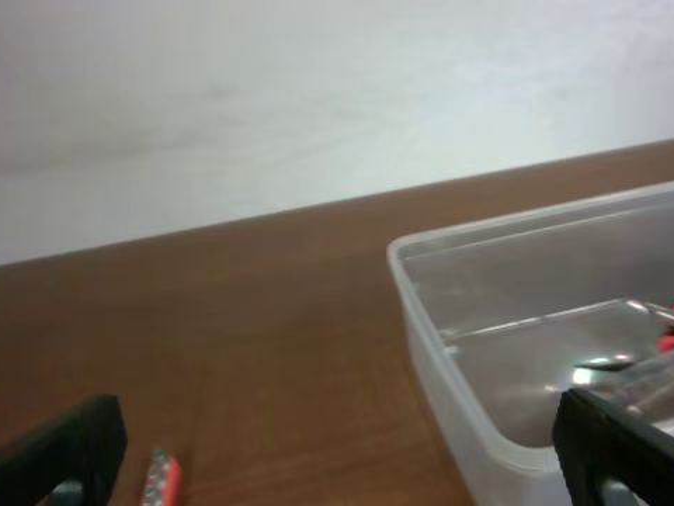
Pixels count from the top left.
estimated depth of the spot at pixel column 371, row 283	0.460 m
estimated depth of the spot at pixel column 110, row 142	0.565 m
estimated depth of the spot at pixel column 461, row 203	0.589 m
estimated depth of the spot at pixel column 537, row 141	0.650 m
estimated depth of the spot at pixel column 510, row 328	0.373 m
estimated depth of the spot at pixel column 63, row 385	0.390 m
